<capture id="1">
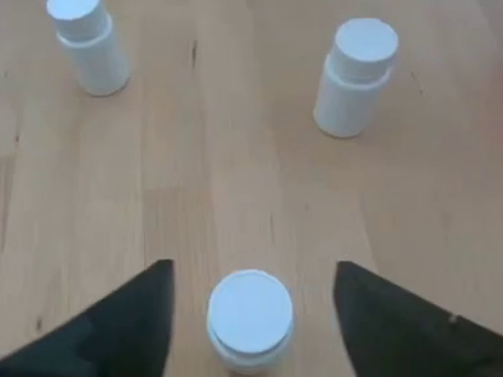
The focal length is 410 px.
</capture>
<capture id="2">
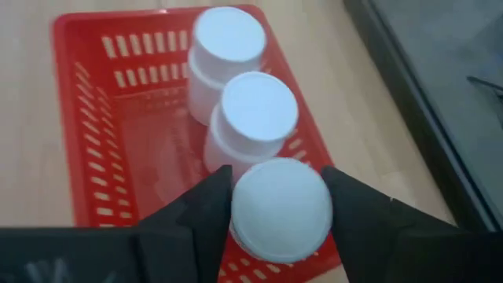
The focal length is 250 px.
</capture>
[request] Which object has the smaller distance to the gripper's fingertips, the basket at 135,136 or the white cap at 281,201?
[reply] the white cap
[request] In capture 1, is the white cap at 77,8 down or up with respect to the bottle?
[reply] up
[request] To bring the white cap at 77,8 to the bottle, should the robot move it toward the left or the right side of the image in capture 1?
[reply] right
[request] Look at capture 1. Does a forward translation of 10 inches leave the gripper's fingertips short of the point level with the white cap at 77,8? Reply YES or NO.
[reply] NO
